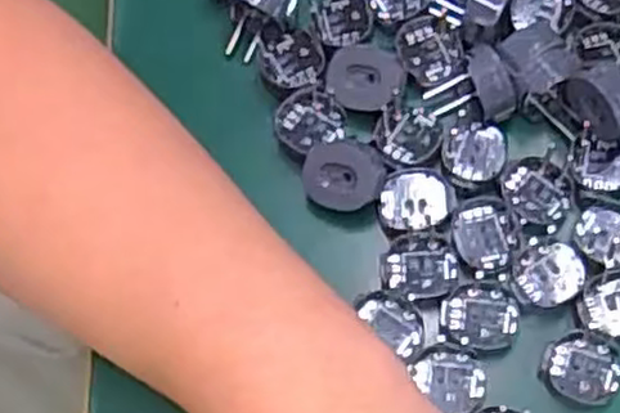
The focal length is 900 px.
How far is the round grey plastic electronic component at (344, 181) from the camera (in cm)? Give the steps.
Opposite edges: (301, 173), (386, 173)
True size ~ 3.2 cm
Apparent size = 386 - 301 = 85 px
Depth = focal length * true size / apparent size = 900 * 3.2 / 85 = 33.9 cm
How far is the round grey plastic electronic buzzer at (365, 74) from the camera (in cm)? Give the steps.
Opposite edges: (325, 78), (406, 78)
True size ~ 3.2 cm
Apparent size = 406 - 325 = 81 px
Depth = focal length * true size / apparent size = 900 * 3.2 / 81 = 35.6 cm
